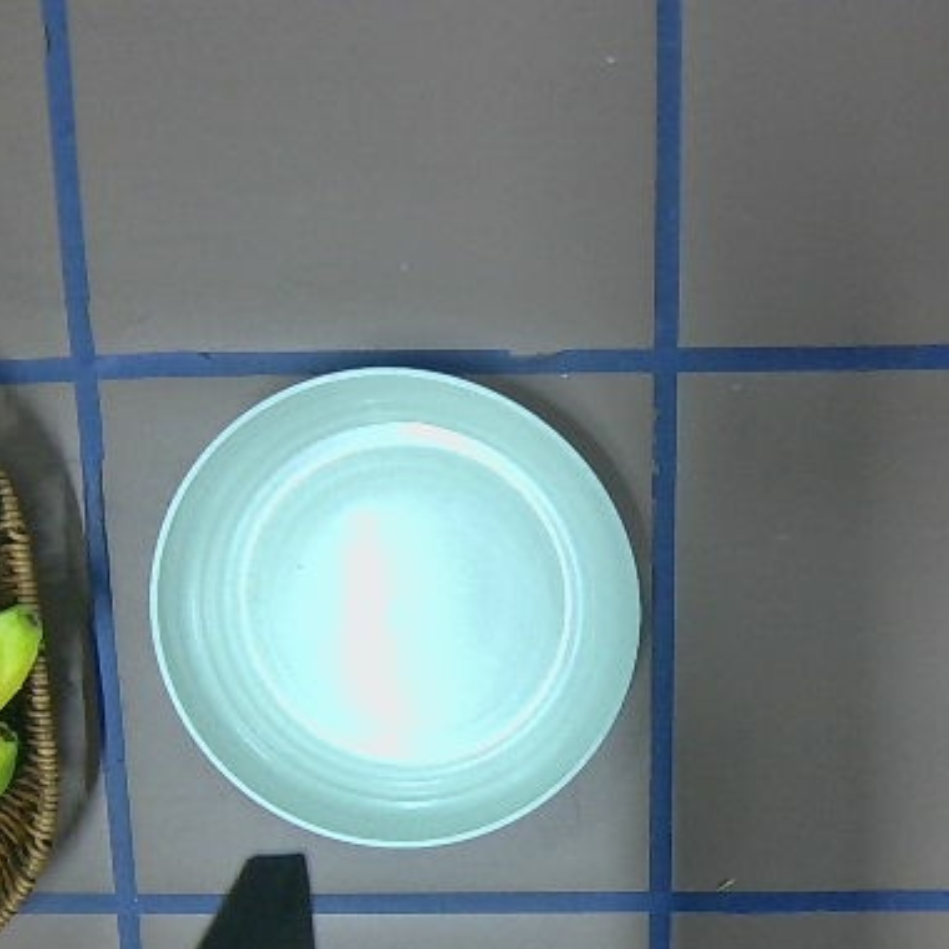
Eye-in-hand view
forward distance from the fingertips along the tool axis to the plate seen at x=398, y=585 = 33.1cm
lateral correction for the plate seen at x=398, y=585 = left
